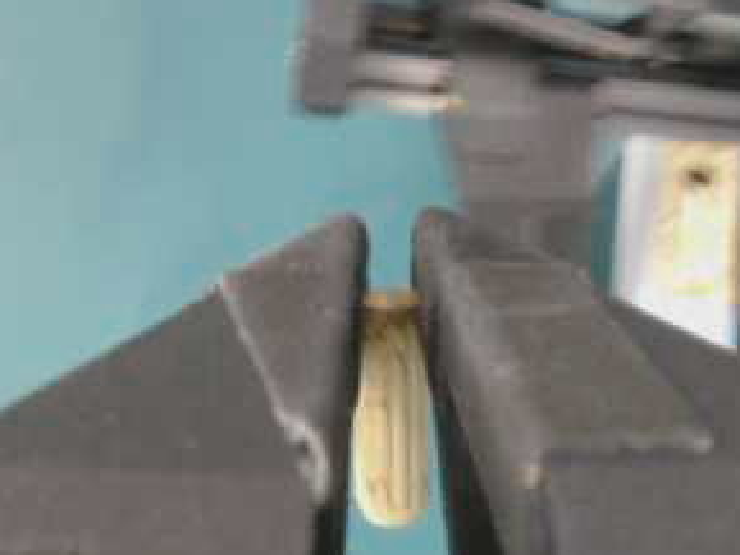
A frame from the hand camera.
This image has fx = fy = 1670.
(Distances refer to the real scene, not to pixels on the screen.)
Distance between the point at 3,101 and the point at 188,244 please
Roughly 2.3 in.

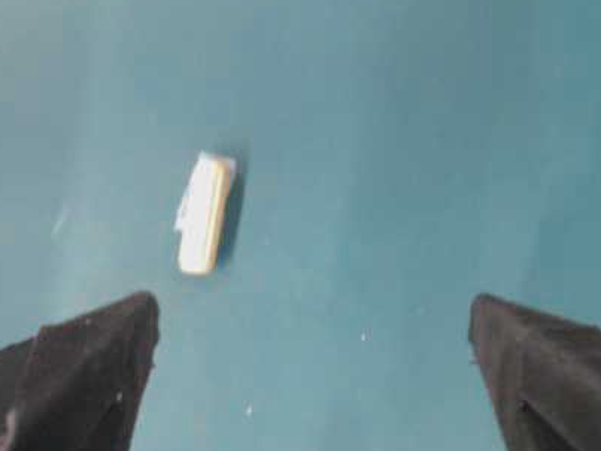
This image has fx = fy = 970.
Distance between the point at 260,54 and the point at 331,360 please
Roughly 2.7 in.

